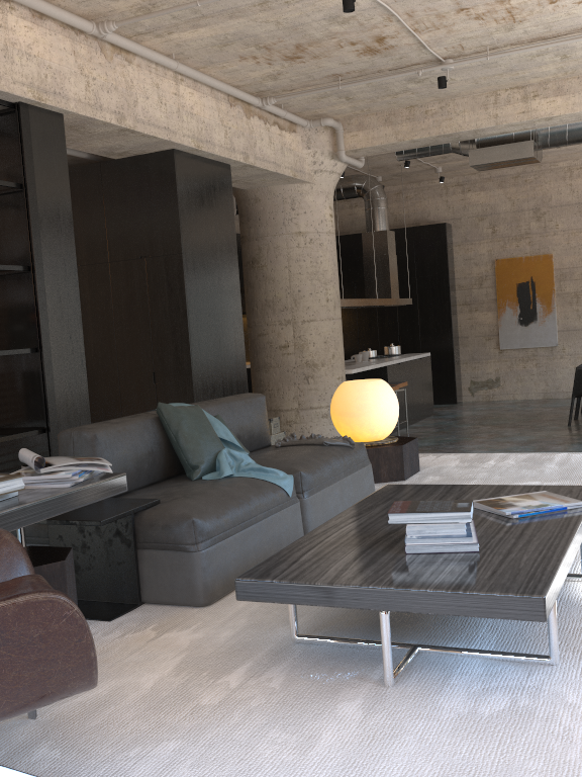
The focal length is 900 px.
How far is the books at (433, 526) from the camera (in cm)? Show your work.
Edge pixels: (388, 522), (472, 519)
True span: about 27.7 cm
Span in pixels = sqrt((472 - 388)^2 + (522 - 519)^2) = 84 px
Distance = focal length * true span / span in pixels = 900 * 27.7 / 84 = 296.8 cm
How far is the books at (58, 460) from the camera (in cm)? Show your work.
Edge pixels: (19, 458), (111, 470)
True span: about 34.3 cm
Span in pixels = sqrt((111 - 19)^2 + (470 - 458)^2) = 93 px
Distance = focal length * true span / span in pixels = 900 * 34.3 / 93 = 331.9 cm
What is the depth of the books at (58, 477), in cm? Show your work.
Edge pixels: (21, 478), (95, 472)
True span: about 26.5 cm
Span in pixels = sqrt((95 - 21)^2 + (478 - 472)^2) = 74 px
Distance = focal length * true span / span in pixels = 900 * 26.5 / 74 = 322.3 cm
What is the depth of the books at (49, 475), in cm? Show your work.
Edge pixels: (15, 473), (85, 473)
True span: about 25.0 cm
Span in pixels = 85 - 15 = 70 px
Distance = focal length * true span / span in pixels = 900 * 25.0 / 70 = 321.4 cm
